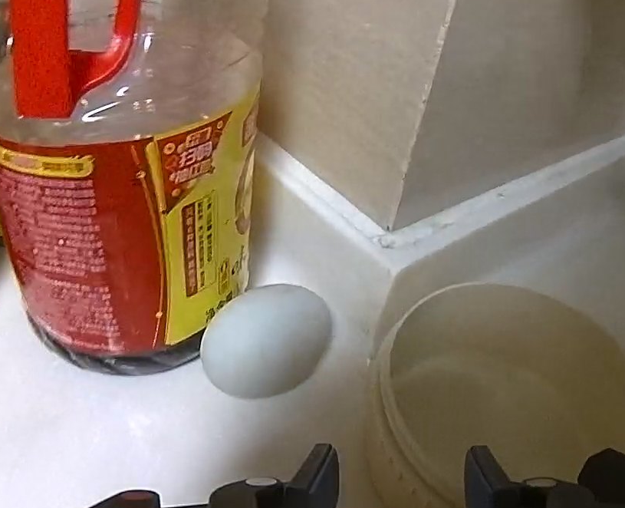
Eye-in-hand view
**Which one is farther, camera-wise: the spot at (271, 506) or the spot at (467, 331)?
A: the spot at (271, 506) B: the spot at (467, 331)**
B

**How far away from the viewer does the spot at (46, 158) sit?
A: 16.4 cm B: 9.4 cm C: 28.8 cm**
A

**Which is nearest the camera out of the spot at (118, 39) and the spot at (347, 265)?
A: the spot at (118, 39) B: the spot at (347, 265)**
A

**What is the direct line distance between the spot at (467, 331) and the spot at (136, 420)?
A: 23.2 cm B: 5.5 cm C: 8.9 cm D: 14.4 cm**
D

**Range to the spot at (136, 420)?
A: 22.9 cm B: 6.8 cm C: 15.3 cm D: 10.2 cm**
A

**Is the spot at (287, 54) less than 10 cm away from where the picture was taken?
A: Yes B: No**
B

